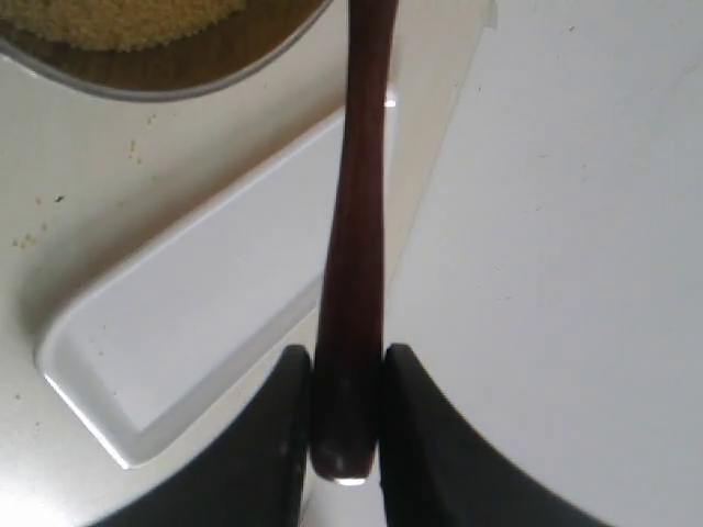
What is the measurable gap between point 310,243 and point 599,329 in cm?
27.1

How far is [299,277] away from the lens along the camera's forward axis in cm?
41.7

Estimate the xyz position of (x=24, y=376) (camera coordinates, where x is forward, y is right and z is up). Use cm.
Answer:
(24.6, -14.6, -6.1)

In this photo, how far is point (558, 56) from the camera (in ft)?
1.314

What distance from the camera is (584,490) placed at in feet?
1.886

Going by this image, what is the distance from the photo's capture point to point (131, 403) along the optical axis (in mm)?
328

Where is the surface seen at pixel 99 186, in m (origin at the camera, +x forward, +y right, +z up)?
(0.221, -0.101, 0.022)

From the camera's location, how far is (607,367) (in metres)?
0.489

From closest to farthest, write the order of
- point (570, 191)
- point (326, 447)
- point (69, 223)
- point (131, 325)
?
point (326, 447)
point (69, 223)
point (131, 325)
point (570, 191)

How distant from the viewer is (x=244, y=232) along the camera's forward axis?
0.320 m

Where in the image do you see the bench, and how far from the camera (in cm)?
(66, 210), 21.5 cm

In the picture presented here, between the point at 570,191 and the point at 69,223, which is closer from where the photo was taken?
the point at 69,223

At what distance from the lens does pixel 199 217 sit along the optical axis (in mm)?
271

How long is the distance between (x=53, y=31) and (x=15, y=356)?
165mm

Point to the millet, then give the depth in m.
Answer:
(122, 20), 0.138 m

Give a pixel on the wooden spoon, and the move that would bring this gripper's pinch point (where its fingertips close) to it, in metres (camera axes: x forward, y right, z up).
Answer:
(357, 243), offset (-0.011, 0.002, 0.031)

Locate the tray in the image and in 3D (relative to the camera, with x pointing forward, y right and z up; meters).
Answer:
(188, 318), at (0.326, -0.097, -0.047)

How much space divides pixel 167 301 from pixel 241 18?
0.181 m

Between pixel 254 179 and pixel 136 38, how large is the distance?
14.8 centimetres

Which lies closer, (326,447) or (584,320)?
(326,447)

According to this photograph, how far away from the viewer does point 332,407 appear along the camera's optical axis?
10.3 centimetres
